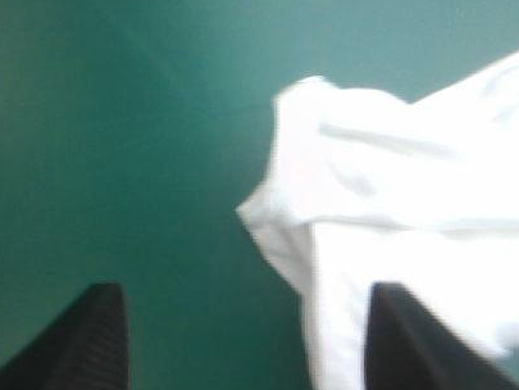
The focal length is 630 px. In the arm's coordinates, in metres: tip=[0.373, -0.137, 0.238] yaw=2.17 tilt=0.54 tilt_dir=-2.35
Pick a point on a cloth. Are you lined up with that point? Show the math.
Cloth: pixel (501, 195)
Going straight down, the gripper lands at: (291, 294)
Gap right in the image: about 0.086 m
Gap up in the image: about 0.037 m
Image right, in the arm's axes = (cos(yaw), sin(yaw)) = (cos(2.17), sin(2.17)) = (-0.564, 0.826)
Image up, in the arm's axes = (-sin(yaw), cos(yaw)) = (-0.826, -0.564)
Move = gap right * image right + gap up * image up = 0.086 * (-0.564, 0.826) + 0.037 * (-0.826, -0.564) = (-0.079, 0.050) m
New position = tip + move = (0.373, -0.137) + (-0.079, 0.050) = (0.294, -0.087) m
Distance to move = sqrt((-0.079)^2 + 0.050^2) = 0.093 m
Lined up (within 0.02 m)? 0.093 >= 0.02, so no
